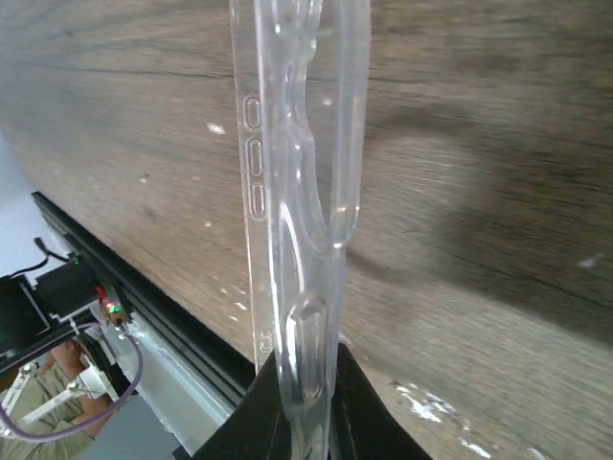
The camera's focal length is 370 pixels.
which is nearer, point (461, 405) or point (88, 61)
Point (461, 405) is closest.
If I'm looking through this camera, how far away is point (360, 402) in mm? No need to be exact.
About 62 mm.
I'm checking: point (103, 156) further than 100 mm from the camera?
yes
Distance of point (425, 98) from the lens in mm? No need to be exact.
It's 82 mm away.
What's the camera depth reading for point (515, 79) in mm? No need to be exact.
Close to 68 mm.
